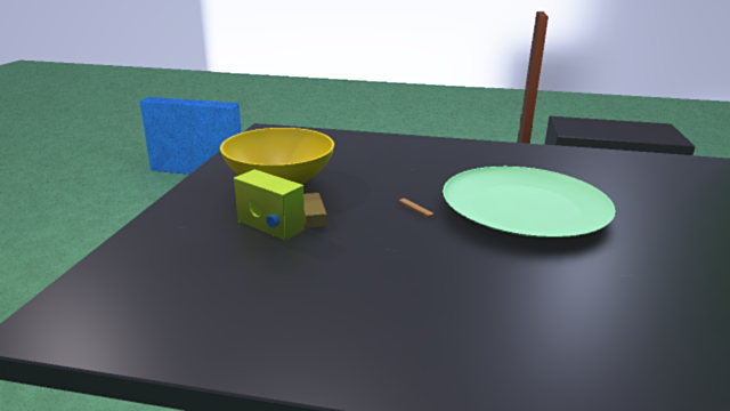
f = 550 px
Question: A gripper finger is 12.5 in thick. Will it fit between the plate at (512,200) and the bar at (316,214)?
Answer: no

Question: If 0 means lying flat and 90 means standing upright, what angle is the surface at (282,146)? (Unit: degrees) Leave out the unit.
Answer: 52

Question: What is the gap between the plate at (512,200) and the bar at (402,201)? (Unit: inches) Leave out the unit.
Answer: 1.0

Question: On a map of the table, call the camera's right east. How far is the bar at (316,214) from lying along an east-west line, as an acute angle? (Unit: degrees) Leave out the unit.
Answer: 77

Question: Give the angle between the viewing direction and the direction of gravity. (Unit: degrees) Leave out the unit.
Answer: 65

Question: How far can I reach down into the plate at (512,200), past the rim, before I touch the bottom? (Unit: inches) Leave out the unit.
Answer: 0.6

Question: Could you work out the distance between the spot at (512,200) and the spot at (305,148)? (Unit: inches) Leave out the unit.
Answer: 13.6

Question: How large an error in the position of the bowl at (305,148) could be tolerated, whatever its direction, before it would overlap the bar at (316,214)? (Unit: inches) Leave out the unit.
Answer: 1.2

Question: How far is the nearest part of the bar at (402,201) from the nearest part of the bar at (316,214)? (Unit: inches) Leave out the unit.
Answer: 4.6

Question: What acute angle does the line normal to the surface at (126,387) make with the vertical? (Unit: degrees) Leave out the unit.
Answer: 90

